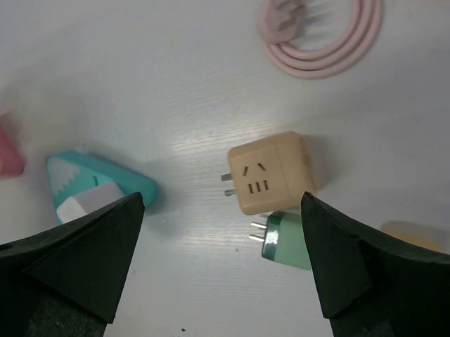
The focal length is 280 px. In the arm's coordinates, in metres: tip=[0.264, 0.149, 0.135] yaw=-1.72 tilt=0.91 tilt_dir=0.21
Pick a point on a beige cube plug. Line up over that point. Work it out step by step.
Beige cube plug: pixel (272, 175)
Going straight down, the gripper lands at: (262, 187)
Offset right in the image ~ 0.008 m
Offset up in the image ~ 0.009 m
Image right, in the arm's axes = (cos(yaw), sin(yaw)) = (cos(-1.72), sin(-1.72)) = (-0.149, -0.989)
Image up, in the arm's axes = (-sin(yaw), cos(yaw)) = (0.989, -0.149)
Move = offset right * image right + offset up * image up = 0.008 * (-0.149, -0.989) + 0.009 * (0.989, -0.149) = (0.008, -0.009) m
Goal = tip + move = (0.264, 0.149) + (0.008, -0.009) = (0.272, 0.140) m
Length of the move = sqrt(0.008**2 + (-0.009)**2) = 0.012 m
Lined up before moving (within 0.02 m)? 0.012 < 0.02, so yes
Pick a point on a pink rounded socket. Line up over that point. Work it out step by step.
Pink rounded socket: pixel (11, 164)
Going straight down, the gripper lands at: (262, 187)
Offset right in the image ~ -0.400 m
Offset up in the image ~ 0.011 m
Image right, in the arm's axes = (cos(yaw), sin(yaw)) = (cos(-1.72), sin(-1.72)) = (-0.149, -0.989)
Image up, in the arm's axes = (-sin(yaw), cos(yaw)) = (0.989, -0.149)
Move = offset right * image right + offset up * image up = -0.400 * (-0.149, -0.989) + 0.011 * (0.989, -0.149) = (0.070, 0.394) m
Goal = tip + move = (0.264, 0.149) + (0.070, 0.394) = (0.334, 0.543) m
Length of the move = sqrt(0.070**2 + 0.394**2) = 0.400 m
Lined up before moving (within 0.02 m)? 0.400 >= 0.02, so no
